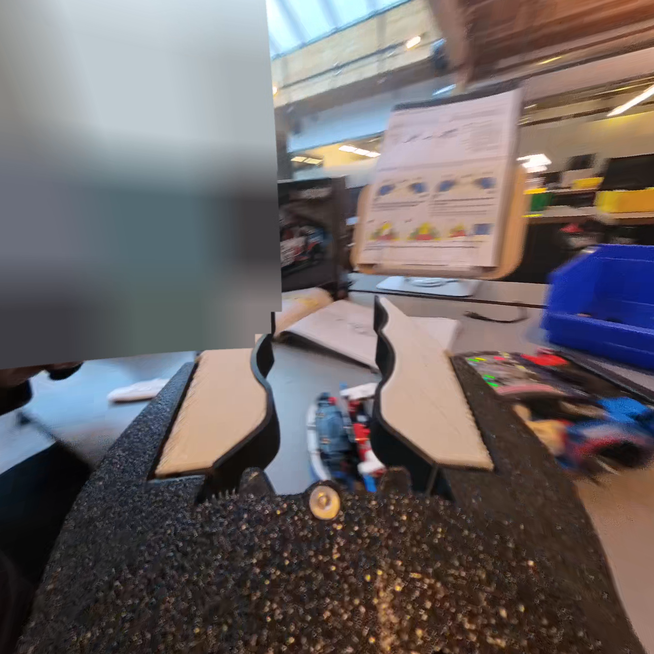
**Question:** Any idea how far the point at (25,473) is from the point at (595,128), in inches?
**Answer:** 285.2 in

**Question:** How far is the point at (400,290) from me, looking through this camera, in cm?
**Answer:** 68.0 cm

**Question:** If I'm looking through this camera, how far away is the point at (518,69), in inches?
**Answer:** 188.2 in

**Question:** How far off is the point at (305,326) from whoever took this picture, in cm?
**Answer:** 47.4 cm

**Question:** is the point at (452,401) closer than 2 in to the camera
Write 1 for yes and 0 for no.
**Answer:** 0

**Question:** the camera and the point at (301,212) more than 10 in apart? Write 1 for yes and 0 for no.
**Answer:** 1

